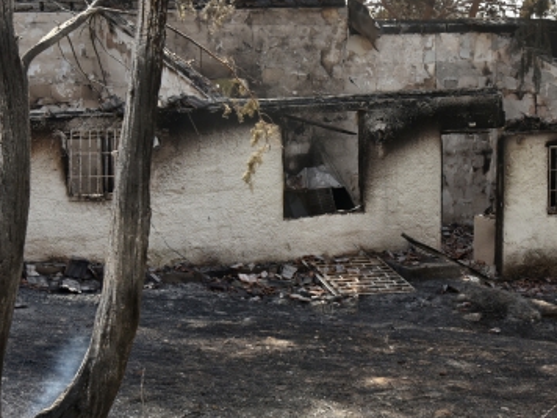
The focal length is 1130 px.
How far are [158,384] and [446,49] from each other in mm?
12304

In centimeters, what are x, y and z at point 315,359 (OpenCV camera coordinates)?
(41, 167, 1253)

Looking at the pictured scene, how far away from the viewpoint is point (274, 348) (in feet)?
42.5

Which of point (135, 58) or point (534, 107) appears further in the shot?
point (534, 107)

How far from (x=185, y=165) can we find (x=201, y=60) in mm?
4043

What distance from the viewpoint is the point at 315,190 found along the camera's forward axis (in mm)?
18609

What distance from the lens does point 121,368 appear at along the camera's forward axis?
7679mm

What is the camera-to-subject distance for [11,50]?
7670 mm

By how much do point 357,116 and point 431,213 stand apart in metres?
1.96

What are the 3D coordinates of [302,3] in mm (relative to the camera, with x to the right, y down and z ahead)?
(443, -3715, 20555)

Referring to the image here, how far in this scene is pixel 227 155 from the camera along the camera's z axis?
669 inches

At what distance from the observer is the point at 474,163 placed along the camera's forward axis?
21.5 meters

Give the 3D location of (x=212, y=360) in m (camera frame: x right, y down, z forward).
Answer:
(-0.72, 1.64, 12.23)

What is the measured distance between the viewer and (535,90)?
21.1 metres

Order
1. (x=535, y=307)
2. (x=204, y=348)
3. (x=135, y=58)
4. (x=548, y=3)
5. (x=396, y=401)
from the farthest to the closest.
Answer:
(x=548, y=3) > (x=535, y=307) > (x=204, y=348) > (x=396, y=401) > (x=135, y=58)

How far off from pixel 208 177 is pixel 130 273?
31.2 feet

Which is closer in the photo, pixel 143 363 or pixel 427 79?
pixel 143 363

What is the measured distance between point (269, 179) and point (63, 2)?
15.5 ft

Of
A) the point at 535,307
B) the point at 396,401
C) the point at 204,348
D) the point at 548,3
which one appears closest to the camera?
the point at 396,401

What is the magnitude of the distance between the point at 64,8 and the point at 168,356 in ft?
26.5

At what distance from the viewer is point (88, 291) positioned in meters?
15.4

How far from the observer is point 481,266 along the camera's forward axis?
1828 centimetres

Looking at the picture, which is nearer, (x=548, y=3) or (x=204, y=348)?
(x=204, y=348)
